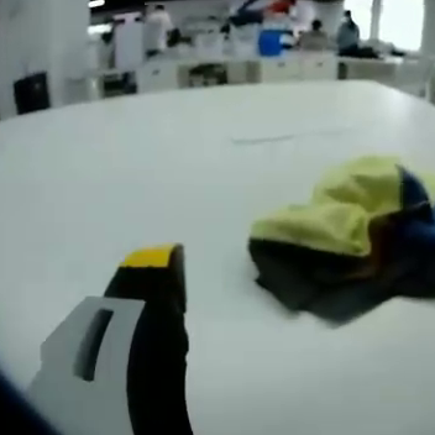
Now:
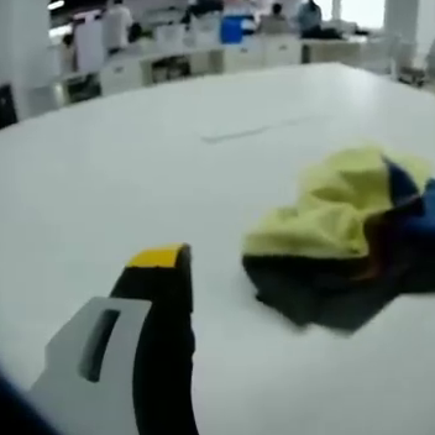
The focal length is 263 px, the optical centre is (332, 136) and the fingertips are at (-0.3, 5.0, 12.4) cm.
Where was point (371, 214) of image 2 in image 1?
[378, 215]
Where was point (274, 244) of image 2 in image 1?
[280, 231]
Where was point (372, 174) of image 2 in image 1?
[385, 181]
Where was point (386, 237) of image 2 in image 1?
[389, 241]
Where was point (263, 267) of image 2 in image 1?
[267, 254]
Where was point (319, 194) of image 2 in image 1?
[331, 193]
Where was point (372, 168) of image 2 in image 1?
[385, 174]
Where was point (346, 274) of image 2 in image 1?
[343, 271]
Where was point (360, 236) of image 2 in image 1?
[364, 235]
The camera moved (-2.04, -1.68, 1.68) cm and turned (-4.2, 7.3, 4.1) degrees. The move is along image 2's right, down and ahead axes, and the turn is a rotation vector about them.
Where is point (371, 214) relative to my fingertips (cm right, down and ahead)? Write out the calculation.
Match in image 1: (378, 215)
Lens distortion: small
Corrected for the turn = (378, 215) rotated by (4.2, -7.3, -4.1) degrees = (348, 191)
Shift in x = 348 - 371 = -23 px
Pixels from centre = 348 - 332 = 16 px
Depth = (focal length * move right - pixels from centre * move ahead) / shift = (263 * (-2.04) - 16 * 1.68) / (-23) = (-536.52 - 26.88) / (-23) = -563.4 / (-23) = 24.5 cm
Right of the camera ~ 3.8 cm
Down from the camera ~ 7.5 cm
Offset = (right, down, depth) - fingertips = (3.8, 7.5, 24.5) - (-0.3, 5.0, 12.4) = (4.1, 2.5, 12.1) cm
Would closing now pinch that exact spot? no
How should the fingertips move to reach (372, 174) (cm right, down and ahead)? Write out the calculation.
Match in image 1: (385, 181)
Lens distortion: small
Corrected for the turn = (385, 181) rotated by (4.2, -7.3, -4.1) degrees = (353, 158)
Shift in x = 353 - 372 = -19 px
Pixels from centre = 353 - 332 = 21 px
Depth = (focal length * move right - pixels from centre * move ahead) / shift = (263 * (-2.04) - 21 * 1.68) / (-19) = (-536.52 - 35.28) / (-19) = -571.8 / (-19) = 30.1 cm
Right of the camera = (x - centre x) * depth / focal length = (372 - 332) * 30.1 / 263 = 4.6 cm
Down from the camera = (y - centre y) * depth / focal length = (174 - 136) * 30.1 / 263 = 4.3 cm
Offset = (right, down, depth) - fingertips = (4.6, 4.3, 30.1) - (-0.3, 5.0, 12.4) = (4.9, -0.7, 17.7) cm
Would closing now pinch that exact spot? no
